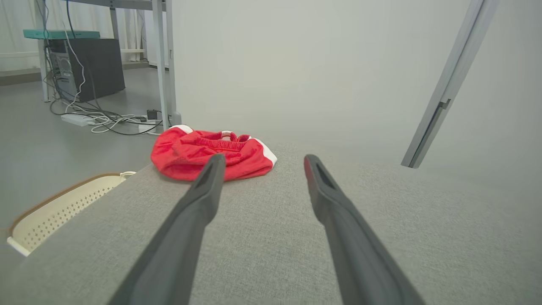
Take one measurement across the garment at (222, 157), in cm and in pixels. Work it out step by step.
Actual size ≈ 22.2 cm
Edge pixels: (153, 148), (273, 164)
Size in pixels = sqrt((273 - 153)^2 + (164 - 148)^2) = 121 px
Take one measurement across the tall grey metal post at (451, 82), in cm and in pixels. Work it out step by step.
Actual size ≈ 6.8 cm
Edge pixels: (440, 77), (460, 86)
Size in pixels = sqrt((460 - 440)^2 + (86 - 77)^2) = 22 px
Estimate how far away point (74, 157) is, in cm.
102.1
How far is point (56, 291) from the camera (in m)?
0.176
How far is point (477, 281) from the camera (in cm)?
22.2
